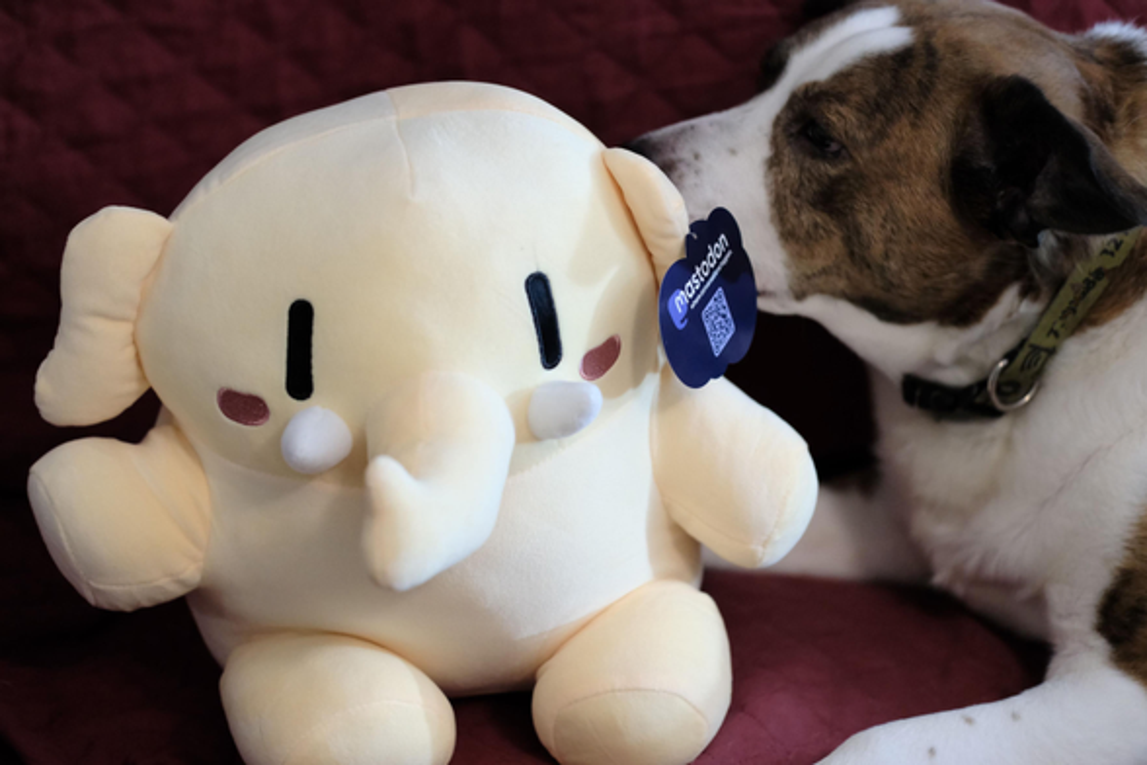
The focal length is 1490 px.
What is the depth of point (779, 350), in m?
0.820
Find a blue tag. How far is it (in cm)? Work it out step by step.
Pixel: (709, 301)
Opposite edges: (697, 387), (720, 207)
Span in pixels = sqrt((720 - 697)^2 + (387 - 207)^2) = 181 px
Actual span ≈ 6.8 cm
Depth = focal length * actual span / span in pixels = 1490 * 6.8 / 181 = 56.0 cm
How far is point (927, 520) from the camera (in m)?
0.774
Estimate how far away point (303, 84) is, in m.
0.731
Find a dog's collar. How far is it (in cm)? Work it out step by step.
Pixel: (1030, 348)
Opposite edges: (939, 416), (1142, 231)
Span in pixels = sqrt((1142 - 939)^2 + (416 - 231)^2) = 275 px
Actual span ≈ 12.7 cm
Depth = focal length * actual span / span in pixels = 1490 * 12.7 / 275 = 68.8 cm
